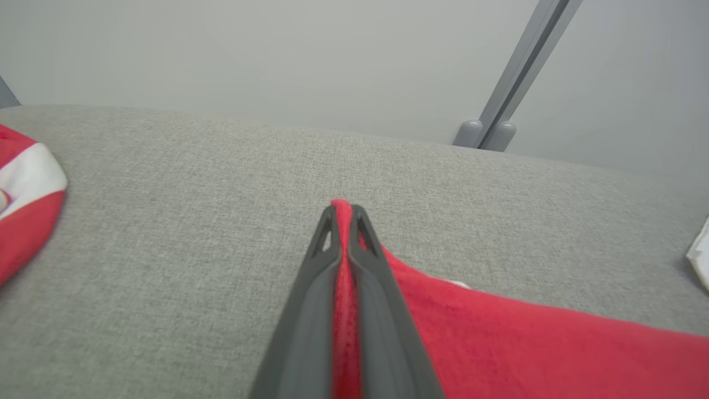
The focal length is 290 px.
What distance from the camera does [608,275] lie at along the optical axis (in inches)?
6.34

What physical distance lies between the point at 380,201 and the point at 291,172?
2.49 inches

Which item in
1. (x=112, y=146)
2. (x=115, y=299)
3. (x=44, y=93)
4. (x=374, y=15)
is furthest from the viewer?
(x=44, y=93)

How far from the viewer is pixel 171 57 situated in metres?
0.468

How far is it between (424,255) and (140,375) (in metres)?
0.135

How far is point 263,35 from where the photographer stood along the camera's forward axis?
0.432 meters

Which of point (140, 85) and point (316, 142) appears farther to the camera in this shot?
point (140, 85)

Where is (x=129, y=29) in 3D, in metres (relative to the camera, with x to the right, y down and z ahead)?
(-0.368, -0.279, 0.438)

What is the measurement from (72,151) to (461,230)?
0.855 ft

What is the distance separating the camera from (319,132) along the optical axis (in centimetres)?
23.5

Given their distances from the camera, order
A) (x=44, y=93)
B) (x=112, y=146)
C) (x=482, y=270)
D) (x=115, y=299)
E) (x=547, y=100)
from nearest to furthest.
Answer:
1. (x=115, y=299)
2. (x=482, y=270)
3. (x=112, y=146)
4. (x=547, y=100)
5. (x=44, y=93)

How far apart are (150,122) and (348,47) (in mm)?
320

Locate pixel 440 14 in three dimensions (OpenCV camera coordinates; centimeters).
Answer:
(12.3, -26.5, 39.5)

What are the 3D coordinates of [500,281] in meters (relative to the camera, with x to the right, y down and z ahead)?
(0.077, 0.044, 0.150)

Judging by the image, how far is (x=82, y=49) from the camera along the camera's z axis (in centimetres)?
46.7

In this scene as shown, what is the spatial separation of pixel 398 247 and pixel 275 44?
0.420m

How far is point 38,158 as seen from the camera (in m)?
0.158

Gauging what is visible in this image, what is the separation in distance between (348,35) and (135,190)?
0.377 meters

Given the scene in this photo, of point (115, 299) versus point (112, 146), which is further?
point (112, 146)

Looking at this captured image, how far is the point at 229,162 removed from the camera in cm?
19.2

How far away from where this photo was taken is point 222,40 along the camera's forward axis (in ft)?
1.450

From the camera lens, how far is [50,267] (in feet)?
0.412
